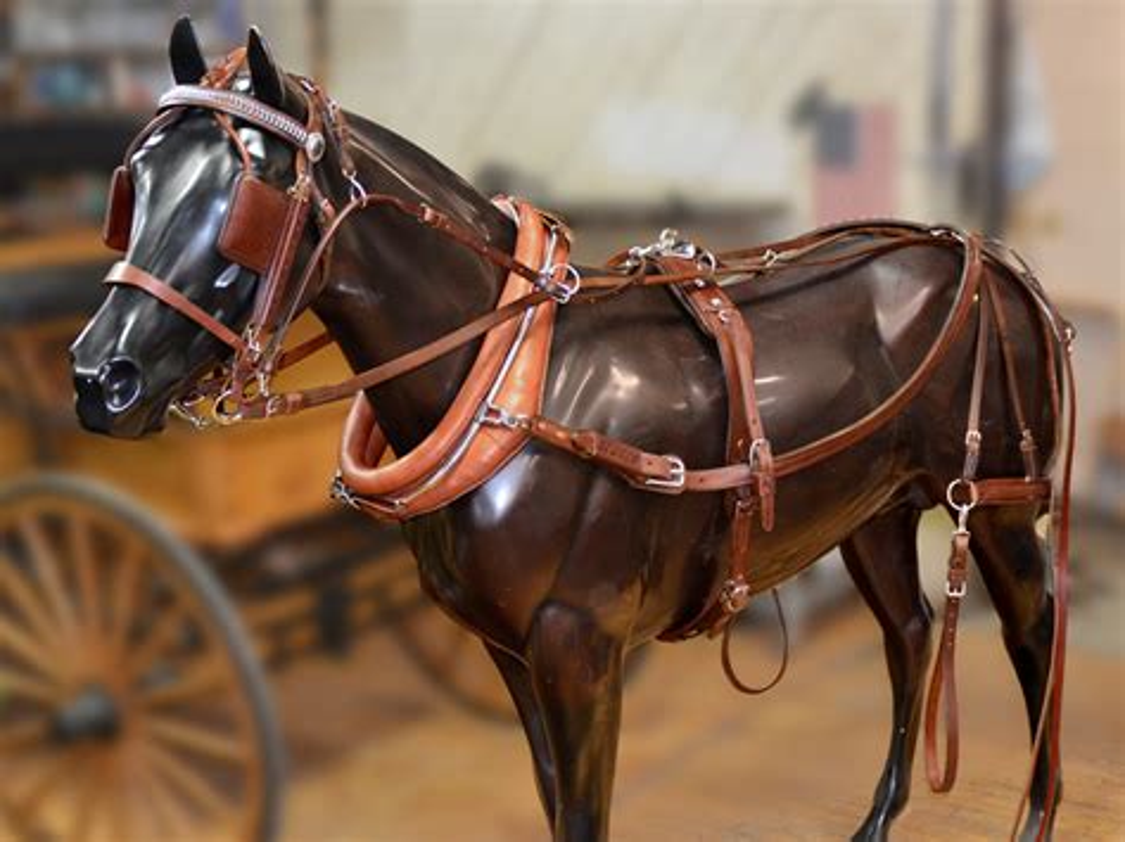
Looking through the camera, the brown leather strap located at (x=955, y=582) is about 437 centimeters away.
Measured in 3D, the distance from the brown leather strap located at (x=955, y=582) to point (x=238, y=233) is 162 centimeters.
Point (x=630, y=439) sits 405 centimeters from the camera.
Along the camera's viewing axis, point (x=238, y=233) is 374 centimeters out.
